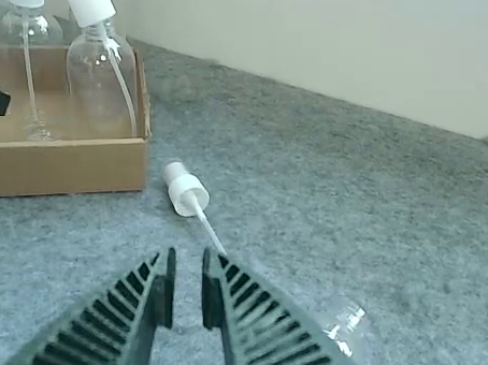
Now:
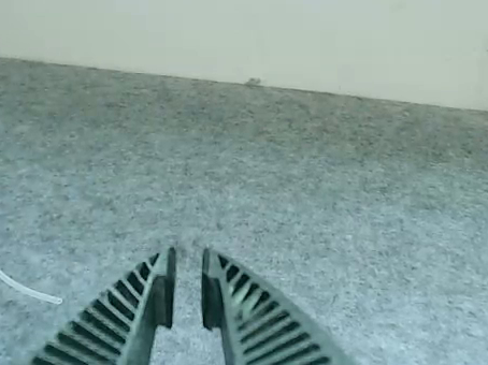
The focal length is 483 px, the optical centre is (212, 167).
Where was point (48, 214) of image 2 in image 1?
[272, 228]
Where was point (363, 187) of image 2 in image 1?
out of view
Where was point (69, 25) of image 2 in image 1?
[308, 50]
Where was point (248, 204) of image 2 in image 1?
[480, 273]
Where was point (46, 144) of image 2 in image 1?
[273, 160]
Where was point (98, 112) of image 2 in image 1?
[322, 138]
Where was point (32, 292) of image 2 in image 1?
hidden
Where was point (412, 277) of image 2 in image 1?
out of view
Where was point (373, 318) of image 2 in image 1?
out of view
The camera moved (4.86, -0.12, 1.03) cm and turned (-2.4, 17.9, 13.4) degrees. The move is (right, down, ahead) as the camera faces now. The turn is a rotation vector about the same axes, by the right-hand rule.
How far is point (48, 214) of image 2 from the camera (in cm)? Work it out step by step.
Match in image 1: (272, 228)
Lens distortion: small
Corrected for the turn = (272, 228) rotated by (2.4, -17.9, -13.4) degrees = (131, 210)
Disparity in x = 131 − 48 = 83 px
Pixels from centre = 131 − 212 = -81 px
Depth = (focal length × move right − pixels from centre × move ahead) / disparity = (483 × 4.86 − (-81) × 1.03) / 83 = (2347.38 − (-83.43)) / 83 = 2430.81 / 83 = 29.3 cm
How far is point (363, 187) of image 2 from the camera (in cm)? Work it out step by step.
Match in image 1: out of view, so can't triangulate
Depth by eye ≈ 33.9 cm
